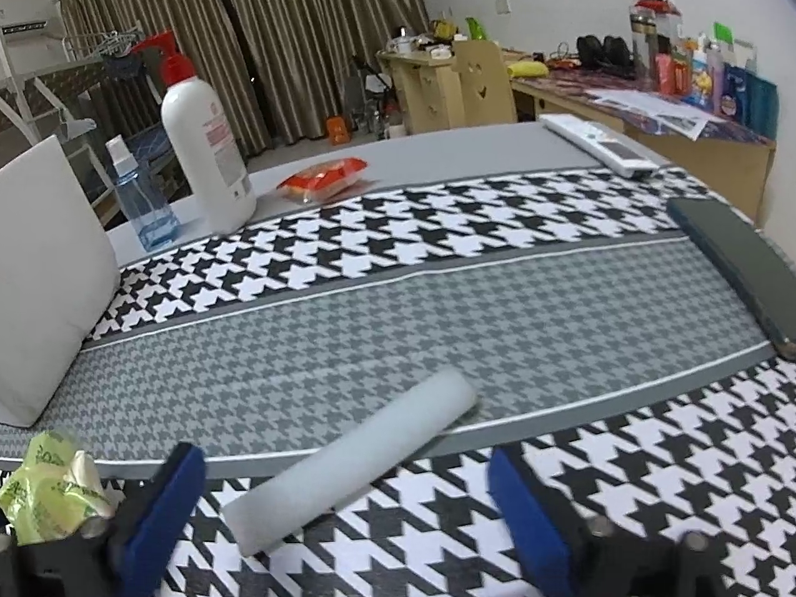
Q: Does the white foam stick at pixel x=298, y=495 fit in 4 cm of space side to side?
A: Yes
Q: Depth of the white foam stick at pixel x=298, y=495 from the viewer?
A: About 128 mm
